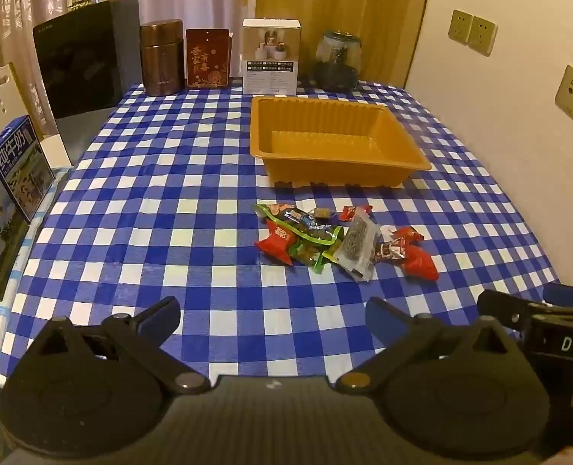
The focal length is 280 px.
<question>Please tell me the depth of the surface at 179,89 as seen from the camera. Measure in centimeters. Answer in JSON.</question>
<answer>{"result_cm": 61.5}</answer>
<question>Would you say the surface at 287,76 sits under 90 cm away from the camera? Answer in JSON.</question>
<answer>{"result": true}</answer>
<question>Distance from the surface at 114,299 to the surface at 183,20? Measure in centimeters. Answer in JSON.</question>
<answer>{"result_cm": 153.6}</answer>
